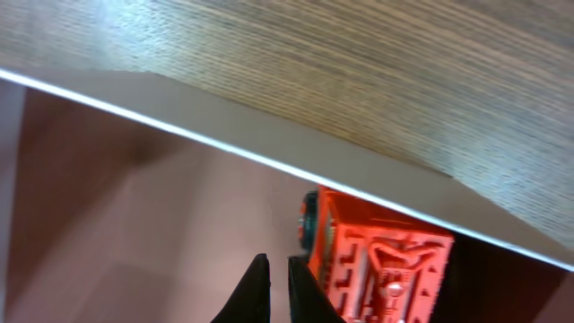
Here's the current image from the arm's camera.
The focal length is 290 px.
**Question:** What's the camera depth reading for the point at (363,245)? Don't use digits.
**Answer:** One hundred twelve millimetres.

**Question:** Under 300 millimetres from the camera, the point at (115,173)?
**Answer:** Yes.

**Question:** Can you tell how far the point at (520,170) is from the camera? Don't use digits.
**Answer:** One hundred seventy millimetres.

**Question:** Camera distance of the point at (82,18)? Don't use digits.
**Answer:** One hundred fifty-five millimetres.

**Question:** What depth does the camera see the point at (432,81) at? Don't use digits.
**Answer:** One hundred fifty-eight millimetres.

**Question:** distance from camera to the point at (455,68)? Don't use digits.
**Answer:** One hundred fifty-six millimetres.

